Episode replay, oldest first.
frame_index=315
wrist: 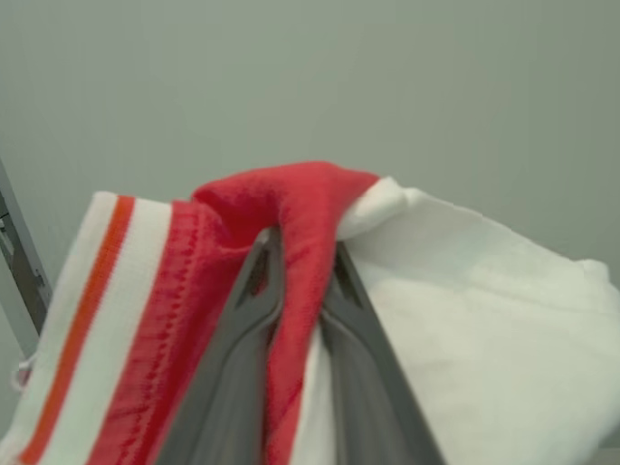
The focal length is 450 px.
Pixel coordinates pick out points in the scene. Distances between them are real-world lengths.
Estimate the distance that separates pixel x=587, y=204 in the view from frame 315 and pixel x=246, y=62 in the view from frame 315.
I'd say 47.2 centimeters.

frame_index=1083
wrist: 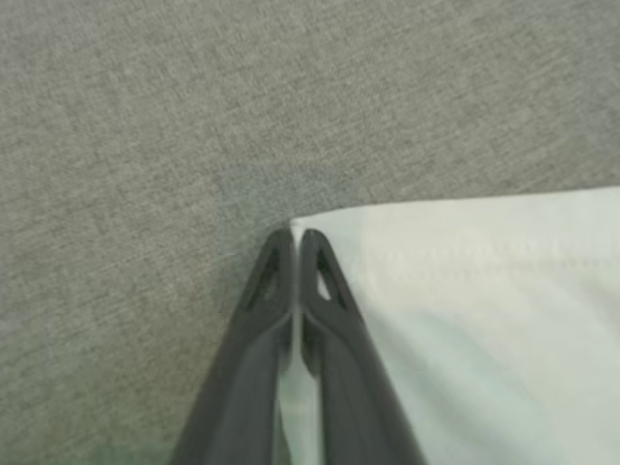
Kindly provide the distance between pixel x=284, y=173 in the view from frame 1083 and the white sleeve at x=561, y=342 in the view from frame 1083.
My estimate is 7.2 centimeters.

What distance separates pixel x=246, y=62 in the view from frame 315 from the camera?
That's 58.0 centimeters.

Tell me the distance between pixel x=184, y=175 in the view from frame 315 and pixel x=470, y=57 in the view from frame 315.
It comes to 41.9 centimeters.

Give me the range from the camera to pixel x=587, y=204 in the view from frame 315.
56.9 centimeters, roughly.

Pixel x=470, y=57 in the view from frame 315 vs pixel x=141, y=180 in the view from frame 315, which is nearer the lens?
Pixel x=470, y=57 in the view from frame 315 is closest.

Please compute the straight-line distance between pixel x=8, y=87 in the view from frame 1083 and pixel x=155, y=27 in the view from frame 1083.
Roughly 3.8 centimeters in a straight line.

